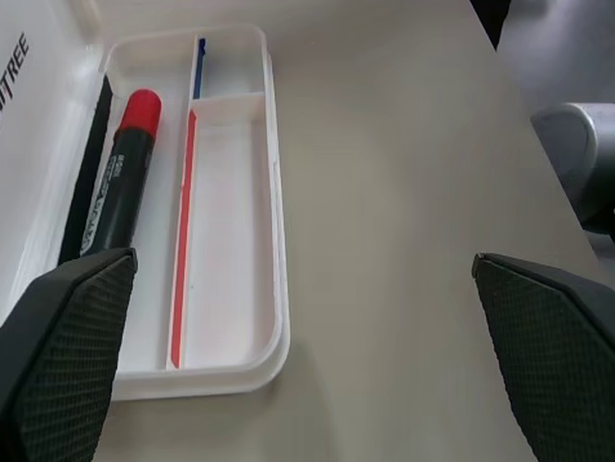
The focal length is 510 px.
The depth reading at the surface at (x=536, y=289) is eight centimetres.
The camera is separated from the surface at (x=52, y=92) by twenty-one centimetres.
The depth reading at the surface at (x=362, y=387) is sixteen centimetres.
